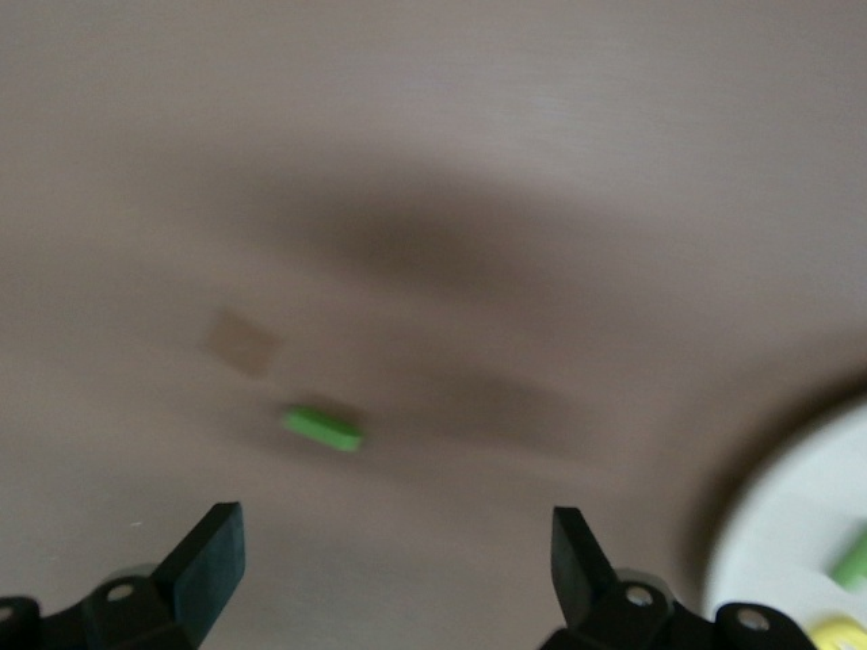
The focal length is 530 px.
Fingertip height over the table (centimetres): 7.1
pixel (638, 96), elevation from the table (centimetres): 0.0
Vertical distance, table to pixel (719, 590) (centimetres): 2.2
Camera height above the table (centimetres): 20.8
